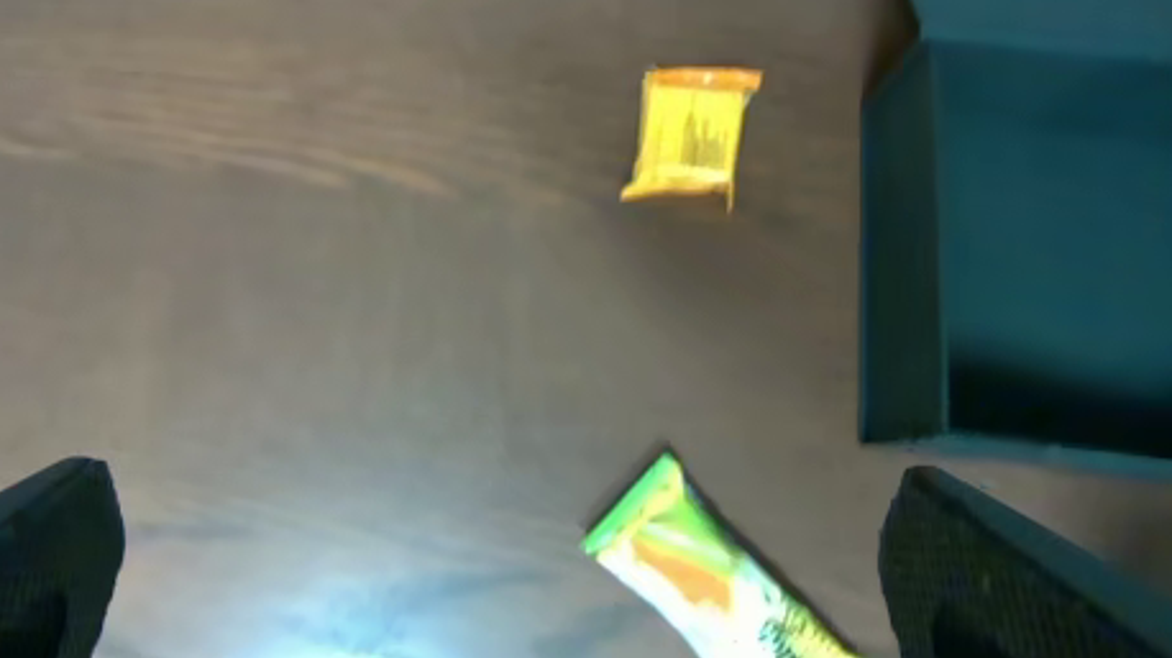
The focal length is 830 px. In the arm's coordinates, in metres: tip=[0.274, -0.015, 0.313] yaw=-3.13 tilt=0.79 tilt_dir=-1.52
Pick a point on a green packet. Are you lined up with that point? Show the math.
Green packet: pixel (661, 541)
Spot straight below the gripper: (514, 500)
Offset right in the picture ≈ 0.067 m
Offset up in the picture ≈ -0.017 m
Picture right, in the arm's axes = (cos(yaw), sin(yaw)) = (cos(-3.13), sin(-3.13)) = (-1.000, -0.012)
Picture up, in the arm's axes = (-sin(yaw), cos(yaw)) = (0.012, -1.000)
Move = offset right · picture right + offset up · picture up = 0.067 · (-1.000, -0.012) + (-0.017) · (0.012, -1.000) = (-0.067, 0.016) m
Target = tip + move = (0.274, -0.015) + (-0.067, 0.016) = (0.207, 0.001) m
Distance to move = √((-0.067)² + 0.016²) = 0.069 m
Lined up (within 0.02 m)? 0.069 ≥ 0.02, so no
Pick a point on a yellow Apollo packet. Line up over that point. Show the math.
Yellow Apollo packet: pixel (697, 98)
Spot straight below the gripper: (514, 500)
Offset right in the picture ≈ 0.095 m
Offset up in the picture ≈ 0.200 m
Picture right, in the arm's axes = (cos(yaw), sin(yaw)) = (cos(-3.13), sin(-3.13)) = (-1.000, -0.012)
Picture up, in the arm's axes = (-sin(yaw), cos(yaw)) = (0.012, -1.000)
Move = offset right · picture right + offset up · picture up = 0.095 · (-1.000, -0.012) + 0.200 · (0.012, -1.000) = (-0.093, -0.201) m
Target = tip + move = (0.274, -0.015) + (-0.093, -0.201) = (0.181, -0.216) m
Distance to move = √((-0.093)² + (-0.201)²) = 0.221 m
Lined up already (within 0.02 m)? 0.221 ≥ 0.02, so no
